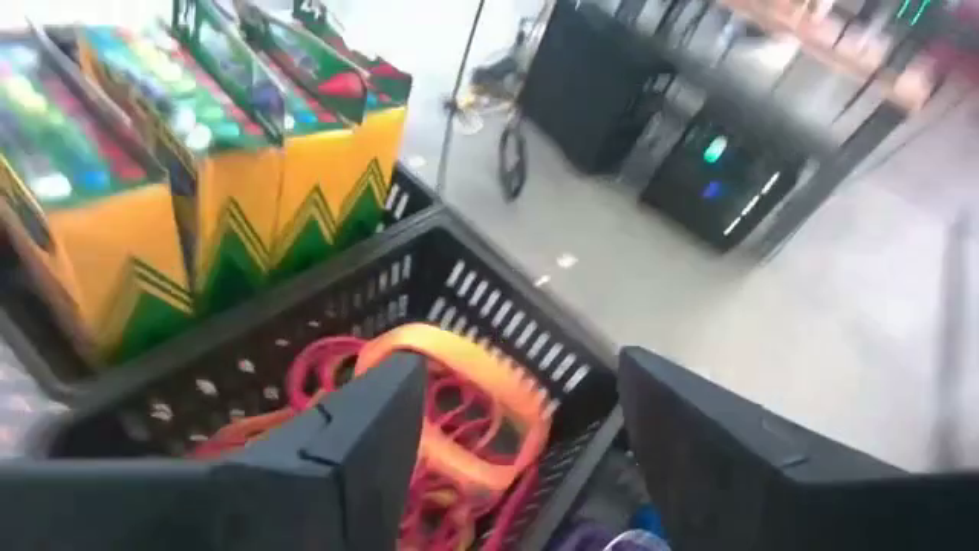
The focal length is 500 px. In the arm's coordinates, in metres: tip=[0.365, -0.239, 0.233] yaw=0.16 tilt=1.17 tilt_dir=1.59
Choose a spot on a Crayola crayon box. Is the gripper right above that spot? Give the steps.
Crayola crayon box: at (86, 207)
Spot straight below the gripper: (430, 514)
Error right in the picture ≈ -0.108 m
Error up in the picture ≈ 0.032 m
Picture right, in the arm's axes = (cos(yaw), sin(yaw)) = (cos(0.16), sin(0.16)) = (0.987, 0.159)
Picture up, in the arm's axes = (-sin(yaw), cos(yaw)) = (-0.159, 0.987)
Move = error right × picture right + error up × picture up = -0.108 × (0.987, 0.159) + 0.032 × (-0.159, 0.987) = (-0.112, 0.014) m
New position = tip + move = (0.365, -0.239) + (-0.112, 0.014) = (0.253, -0.225) m
Distance to move = √((-0.112)² + 0.014²) = 0.113 m
Lined up (within 0.02 m)? 0.113 ≥ 0.02, so no
